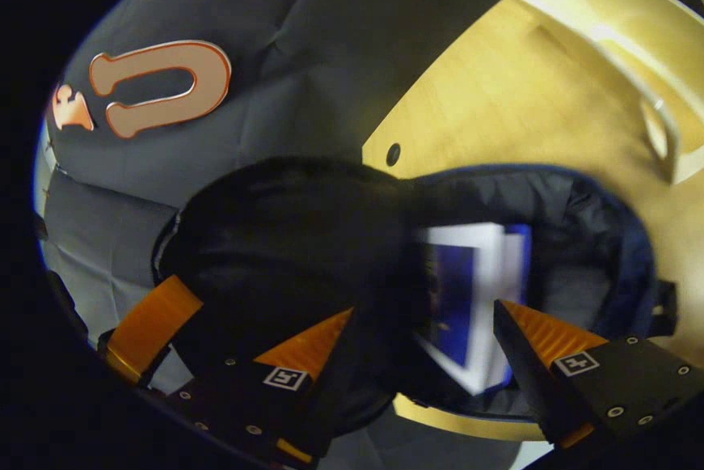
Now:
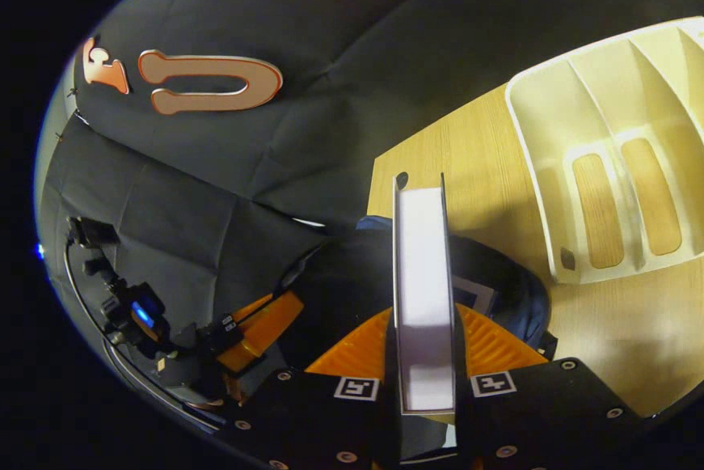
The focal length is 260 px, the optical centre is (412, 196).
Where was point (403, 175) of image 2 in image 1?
[395, 147]
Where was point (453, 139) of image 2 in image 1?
[440, 89]
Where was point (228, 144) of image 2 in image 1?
[197, 159]
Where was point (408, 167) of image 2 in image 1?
[399, 137]
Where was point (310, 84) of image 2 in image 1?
[262, 62]
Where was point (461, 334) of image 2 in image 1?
on the gripper
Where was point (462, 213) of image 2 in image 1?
[479, 160]
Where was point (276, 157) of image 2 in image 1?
[251, 164]
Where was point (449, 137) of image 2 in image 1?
[435, 89]
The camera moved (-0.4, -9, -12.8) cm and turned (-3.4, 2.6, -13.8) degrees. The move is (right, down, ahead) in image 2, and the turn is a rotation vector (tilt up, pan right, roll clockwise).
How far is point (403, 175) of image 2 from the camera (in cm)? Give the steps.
In image 1: (395, 147)
Lens distortion: too large to triangulate
Depth by eye ≈ 64.1 cm
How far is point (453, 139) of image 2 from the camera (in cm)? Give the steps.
In image 1: (440, 89)
Lens distortion: too large to triangulate
Depth by eye ≈ 56.2 cm
